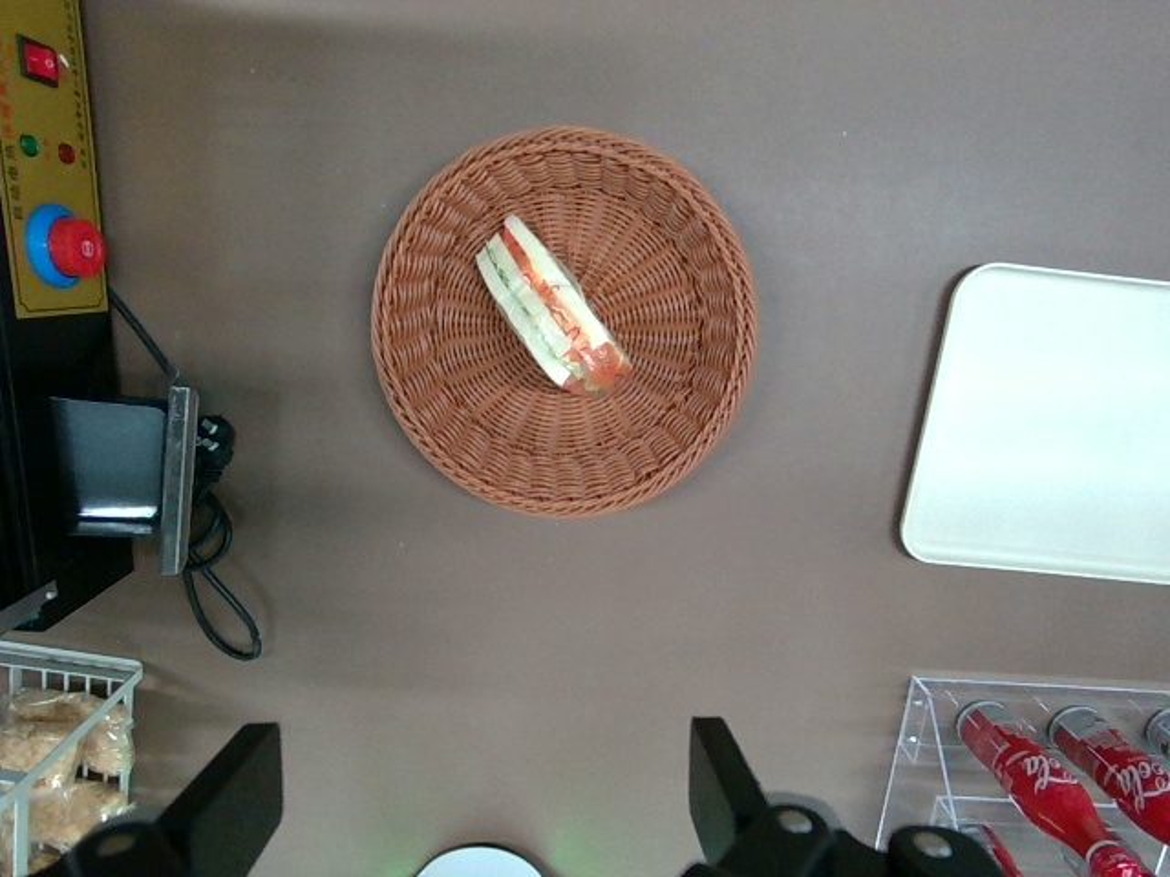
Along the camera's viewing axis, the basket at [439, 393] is 58.1cm out.
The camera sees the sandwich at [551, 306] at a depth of 51.4cm.
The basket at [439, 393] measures 29.5cm across.
